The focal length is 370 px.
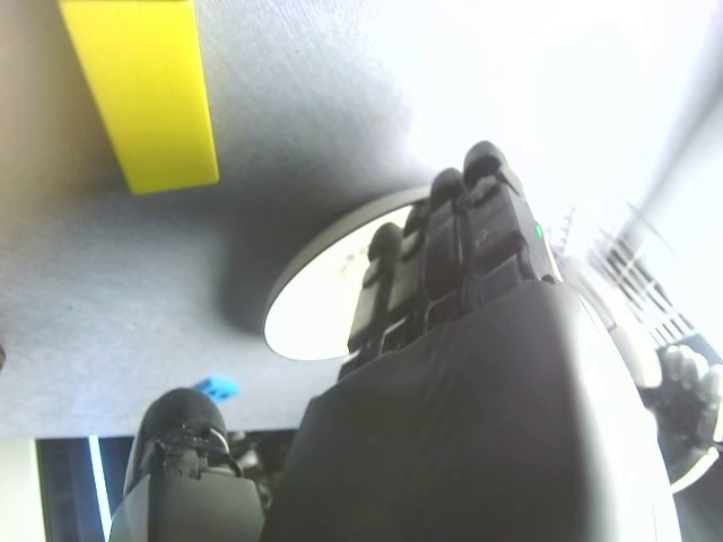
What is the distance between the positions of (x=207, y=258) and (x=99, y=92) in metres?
0.097

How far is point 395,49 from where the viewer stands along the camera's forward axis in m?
0.151

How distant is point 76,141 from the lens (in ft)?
0.397

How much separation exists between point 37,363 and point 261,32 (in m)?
0.207

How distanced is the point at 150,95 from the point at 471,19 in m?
0.129

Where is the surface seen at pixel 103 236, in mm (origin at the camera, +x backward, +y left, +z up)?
(-154, 118, 22)

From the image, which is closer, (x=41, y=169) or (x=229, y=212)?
(x=41, y=169)

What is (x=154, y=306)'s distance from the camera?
0.666ft

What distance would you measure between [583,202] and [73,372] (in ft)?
1.436

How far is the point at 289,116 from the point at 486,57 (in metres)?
0.098

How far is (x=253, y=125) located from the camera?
0.147 meters

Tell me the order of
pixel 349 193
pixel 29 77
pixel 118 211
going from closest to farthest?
pixel 29 77 → pixel 118 211 → pixel 349 193

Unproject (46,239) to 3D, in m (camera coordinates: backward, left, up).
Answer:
(-0.143, 0.133, 0.019)

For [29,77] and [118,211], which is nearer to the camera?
[29,77]

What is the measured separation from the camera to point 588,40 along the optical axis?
0.198m

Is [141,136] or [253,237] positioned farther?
[253,237]

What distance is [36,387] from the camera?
213 mm

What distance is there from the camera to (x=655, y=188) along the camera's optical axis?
0.439m

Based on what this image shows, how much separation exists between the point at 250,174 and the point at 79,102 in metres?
0.062

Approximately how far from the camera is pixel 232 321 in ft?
0.827

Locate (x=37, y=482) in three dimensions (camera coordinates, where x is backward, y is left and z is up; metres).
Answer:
(-0.407, 0.394, -0.219)

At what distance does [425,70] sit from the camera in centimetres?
16.4

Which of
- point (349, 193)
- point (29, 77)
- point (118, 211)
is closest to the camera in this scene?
point (29, 77)
